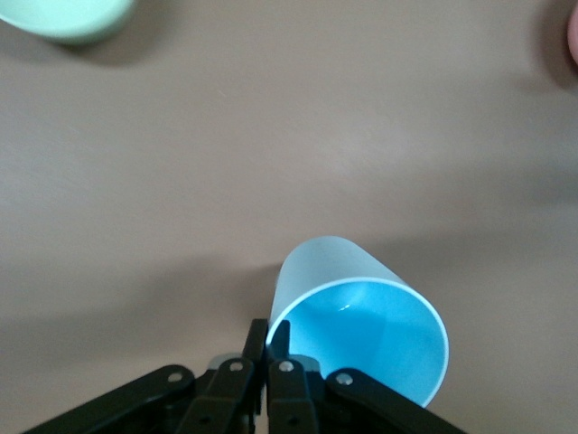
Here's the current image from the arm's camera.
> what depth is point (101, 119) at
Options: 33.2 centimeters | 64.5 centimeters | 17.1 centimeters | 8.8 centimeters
33.2 centimeters
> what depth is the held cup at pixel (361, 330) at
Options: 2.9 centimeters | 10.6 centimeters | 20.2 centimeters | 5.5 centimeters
20.2 centimeters
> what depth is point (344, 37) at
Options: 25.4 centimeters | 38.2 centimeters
38.2 centimeters
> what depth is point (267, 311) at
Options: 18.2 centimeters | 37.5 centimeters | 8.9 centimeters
37.5 centimeters
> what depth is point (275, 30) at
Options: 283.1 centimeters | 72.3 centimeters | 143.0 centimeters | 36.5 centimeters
36.5 centimeters
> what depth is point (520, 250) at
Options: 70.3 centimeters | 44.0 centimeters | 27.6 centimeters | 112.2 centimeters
44.0 centimeters
